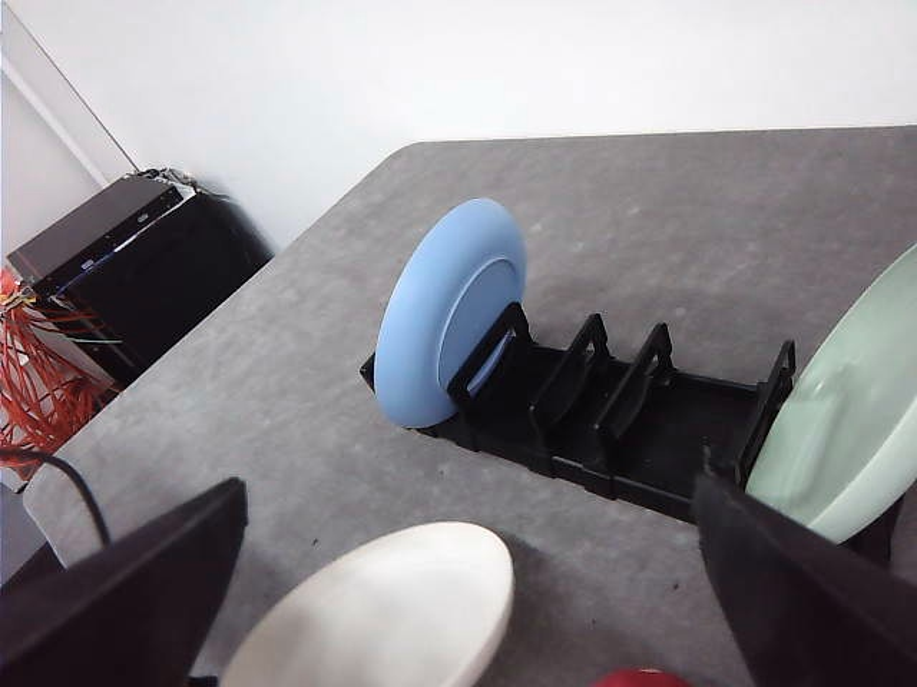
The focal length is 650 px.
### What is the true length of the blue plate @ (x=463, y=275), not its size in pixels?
7.2 inches

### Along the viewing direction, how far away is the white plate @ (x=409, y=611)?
16.9 inches

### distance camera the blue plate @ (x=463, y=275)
18.4 inches

